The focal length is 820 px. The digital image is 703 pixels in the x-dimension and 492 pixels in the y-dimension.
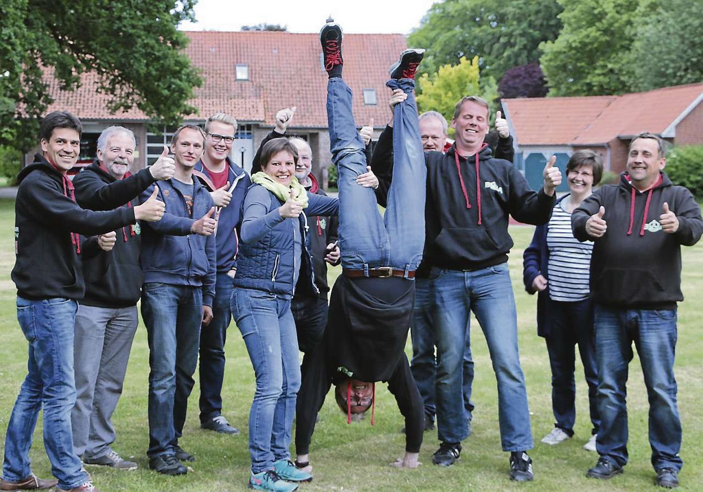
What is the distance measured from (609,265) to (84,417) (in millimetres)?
3691

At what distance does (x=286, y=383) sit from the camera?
5414mm

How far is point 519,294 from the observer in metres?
13.8

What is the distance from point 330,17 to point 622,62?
5628 centimetres

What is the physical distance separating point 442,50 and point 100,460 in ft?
209

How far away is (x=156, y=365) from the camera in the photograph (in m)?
5.60

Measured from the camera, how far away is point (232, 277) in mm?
6645

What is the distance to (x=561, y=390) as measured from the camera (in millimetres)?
6582

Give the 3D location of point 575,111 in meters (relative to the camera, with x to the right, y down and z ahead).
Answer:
(14.58, -8.75, 53.66)

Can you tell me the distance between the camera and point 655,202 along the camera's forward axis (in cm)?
563

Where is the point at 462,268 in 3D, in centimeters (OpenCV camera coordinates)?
(77, 15, 570)

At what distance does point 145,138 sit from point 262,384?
4086 cm

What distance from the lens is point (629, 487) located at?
5.43 meters

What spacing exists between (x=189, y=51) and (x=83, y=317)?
45423 millimetres

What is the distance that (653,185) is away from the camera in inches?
224

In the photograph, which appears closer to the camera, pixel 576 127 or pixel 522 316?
pixel 522 316

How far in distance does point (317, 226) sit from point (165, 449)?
2114mm

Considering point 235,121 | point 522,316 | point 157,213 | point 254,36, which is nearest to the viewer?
point 157,213

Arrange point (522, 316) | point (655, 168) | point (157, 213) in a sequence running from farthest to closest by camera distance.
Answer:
point (522, 316) > point (655, 168) > point (157, 213)

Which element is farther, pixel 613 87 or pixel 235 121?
pixel 613 87

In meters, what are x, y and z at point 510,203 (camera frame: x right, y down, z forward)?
(1.13, -0.30, 5.85)

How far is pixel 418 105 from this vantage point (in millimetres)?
50531

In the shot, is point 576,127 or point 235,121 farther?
point 576,127
